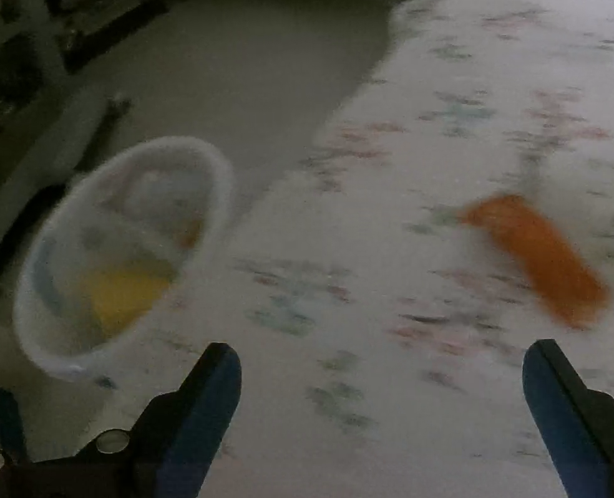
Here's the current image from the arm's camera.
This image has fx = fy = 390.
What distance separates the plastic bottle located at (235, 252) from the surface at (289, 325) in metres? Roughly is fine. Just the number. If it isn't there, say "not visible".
not visible

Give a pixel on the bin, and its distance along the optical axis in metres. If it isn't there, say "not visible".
(220, 187), 0.25 m

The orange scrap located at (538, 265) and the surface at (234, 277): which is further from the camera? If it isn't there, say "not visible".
surface at (234, 277)

